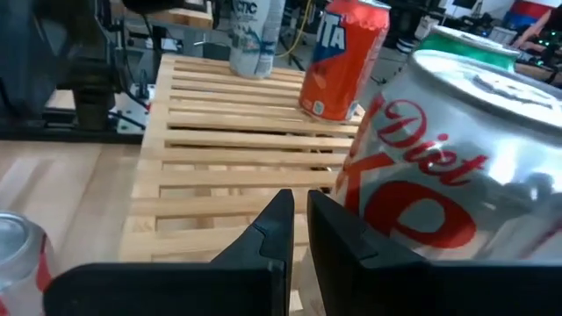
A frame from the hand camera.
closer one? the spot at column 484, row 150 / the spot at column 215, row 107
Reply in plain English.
The spot at column 484, row 150, by the look of it.
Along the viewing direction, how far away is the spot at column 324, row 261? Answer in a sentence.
The camera is 8.3 cm from the spot at column 324, row 261.
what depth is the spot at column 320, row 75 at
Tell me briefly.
Roughly 29.0 cm from the viewpoint.
